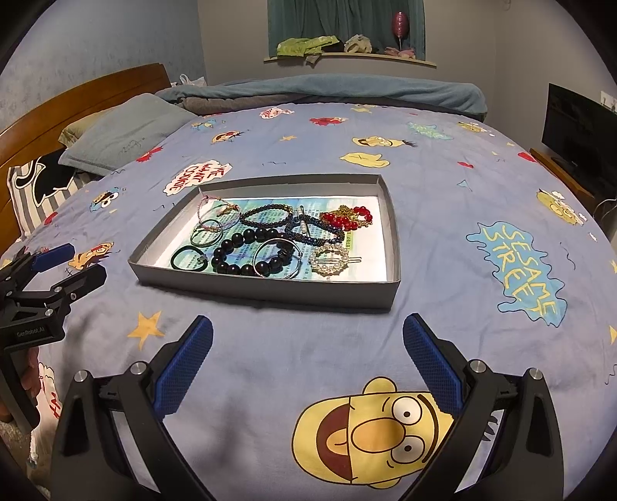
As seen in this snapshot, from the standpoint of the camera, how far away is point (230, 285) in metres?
0.202

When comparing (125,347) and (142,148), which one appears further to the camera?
(142,148)

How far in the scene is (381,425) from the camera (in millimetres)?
125

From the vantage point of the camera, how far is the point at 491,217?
265 millimetres

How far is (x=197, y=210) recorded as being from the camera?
0.360 metres

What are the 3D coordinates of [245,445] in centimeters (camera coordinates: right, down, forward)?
(-4.4, 14.1, 12.7)

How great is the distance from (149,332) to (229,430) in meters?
0.133

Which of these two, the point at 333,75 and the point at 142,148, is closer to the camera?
the point at 142,148

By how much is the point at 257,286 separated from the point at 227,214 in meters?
0.183

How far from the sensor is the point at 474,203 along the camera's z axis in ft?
0.969

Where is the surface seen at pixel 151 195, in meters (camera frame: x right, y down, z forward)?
(-0.343, -0.128, 0.438)

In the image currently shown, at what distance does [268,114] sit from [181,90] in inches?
30.06

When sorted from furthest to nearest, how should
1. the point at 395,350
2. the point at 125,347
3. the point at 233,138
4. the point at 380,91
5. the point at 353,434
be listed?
1. the point at 380,91
2. the point at 233,138
3. the point at 125,347
4. the point at 395,350
5. the point at 353,434

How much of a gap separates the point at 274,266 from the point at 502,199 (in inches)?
15.53

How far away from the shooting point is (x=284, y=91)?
98.8 centimetres

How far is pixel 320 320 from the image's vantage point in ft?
0.623

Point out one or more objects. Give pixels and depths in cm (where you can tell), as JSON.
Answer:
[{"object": "shallow grey box", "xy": [269, 292], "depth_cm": 19.8}, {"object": "dark green hair tie", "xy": [191, 257]}, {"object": "pearl hair clip", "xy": [331, 260], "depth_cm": 24.1}, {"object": "black bead bracelet", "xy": [246, 251]}]

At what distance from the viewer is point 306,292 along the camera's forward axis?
18.8 cm
